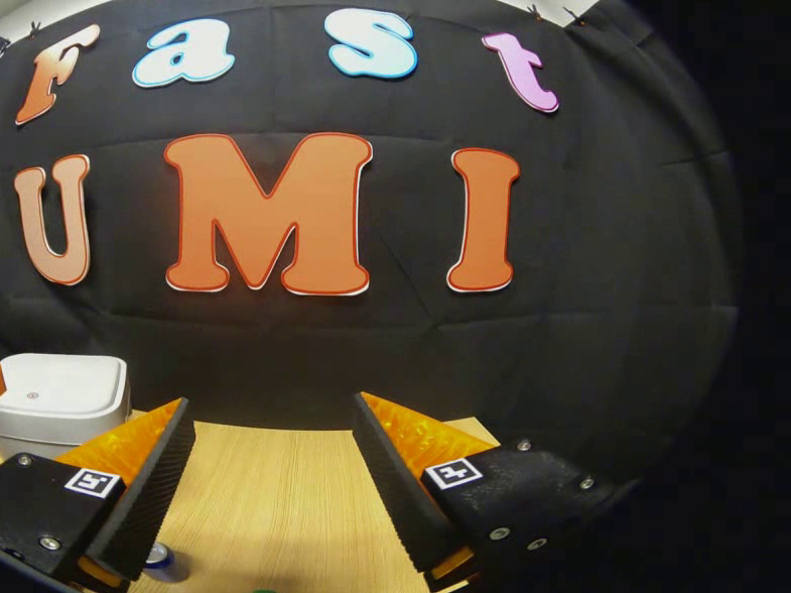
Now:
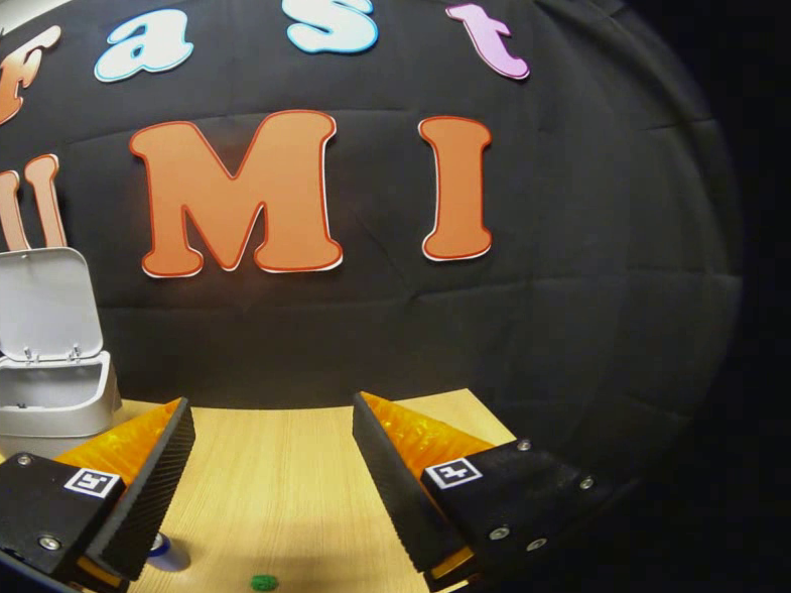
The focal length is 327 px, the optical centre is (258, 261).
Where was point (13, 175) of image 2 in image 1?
[40, 172]
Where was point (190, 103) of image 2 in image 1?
[229, 116]
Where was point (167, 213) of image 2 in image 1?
[197, 226]
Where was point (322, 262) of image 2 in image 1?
[349, 287]
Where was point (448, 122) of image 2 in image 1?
[480, 154]
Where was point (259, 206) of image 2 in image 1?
[291, 226]
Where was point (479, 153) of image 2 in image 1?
[507, 187]
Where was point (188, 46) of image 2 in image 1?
[230, 59]
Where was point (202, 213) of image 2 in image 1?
[232, 229]
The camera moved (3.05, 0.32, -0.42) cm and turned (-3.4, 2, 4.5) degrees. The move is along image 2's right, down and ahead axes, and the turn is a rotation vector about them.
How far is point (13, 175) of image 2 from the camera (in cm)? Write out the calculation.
Same point in image 1: (40, 172)
Lens distortion: too large to triangulate
Depth by eye ≈ 60.6 cm
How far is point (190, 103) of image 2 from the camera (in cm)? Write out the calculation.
Same point in image 1: (229, 116)
Lens distortion: too large to triangulate
Depth by eye ≈ 56.5 cm
